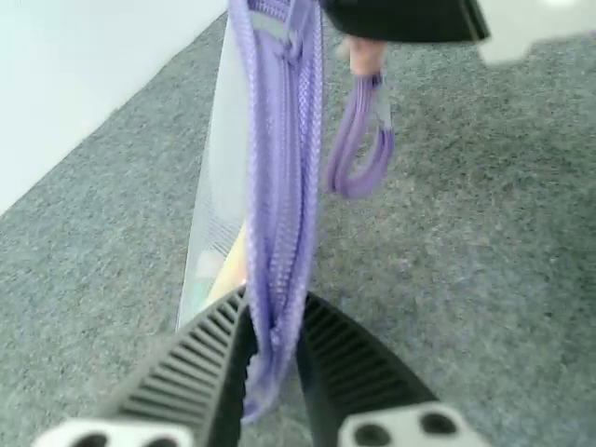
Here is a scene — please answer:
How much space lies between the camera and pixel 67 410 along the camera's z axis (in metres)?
0.284

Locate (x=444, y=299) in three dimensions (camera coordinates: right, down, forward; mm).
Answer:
(88, 45, 250)

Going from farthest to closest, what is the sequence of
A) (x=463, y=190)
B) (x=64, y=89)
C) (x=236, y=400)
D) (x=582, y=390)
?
(x=64, y=89) → (x=463, y=190) → (x=582, y=390) → (x=236, y=400)

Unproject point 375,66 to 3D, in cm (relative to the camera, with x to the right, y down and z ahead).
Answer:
(3.5, -6.8, 18.2)

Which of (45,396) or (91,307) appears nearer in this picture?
(45,396)

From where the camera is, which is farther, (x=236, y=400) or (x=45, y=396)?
(x=45, y=396)

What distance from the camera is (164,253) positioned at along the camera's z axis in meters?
0.340

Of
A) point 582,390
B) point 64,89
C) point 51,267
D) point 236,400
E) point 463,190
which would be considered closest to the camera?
point 236,400

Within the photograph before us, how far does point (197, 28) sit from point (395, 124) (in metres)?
0.338

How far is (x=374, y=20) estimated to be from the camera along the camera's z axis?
13.1 centimetres

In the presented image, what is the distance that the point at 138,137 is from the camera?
0.450 metres

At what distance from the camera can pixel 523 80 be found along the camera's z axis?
330 millimetres

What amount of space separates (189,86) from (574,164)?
382 mm

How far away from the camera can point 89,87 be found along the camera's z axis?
47.1 centimetres

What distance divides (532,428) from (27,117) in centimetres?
49.9

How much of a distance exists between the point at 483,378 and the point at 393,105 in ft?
0.752

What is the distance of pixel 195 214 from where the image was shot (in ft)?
1.166

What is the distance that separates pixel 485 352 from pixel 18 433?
0.306 m

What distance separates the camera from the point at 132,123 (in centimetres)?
47.0

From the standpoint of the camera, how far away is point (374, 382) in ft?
0.286

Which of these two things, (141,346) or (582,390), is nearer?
(582,390)

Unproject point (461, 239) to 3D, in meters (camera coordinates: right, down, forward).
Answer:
(0.106, 0.010, 0.269)

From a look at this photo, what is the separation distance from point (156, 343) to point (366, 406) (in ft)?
0.801
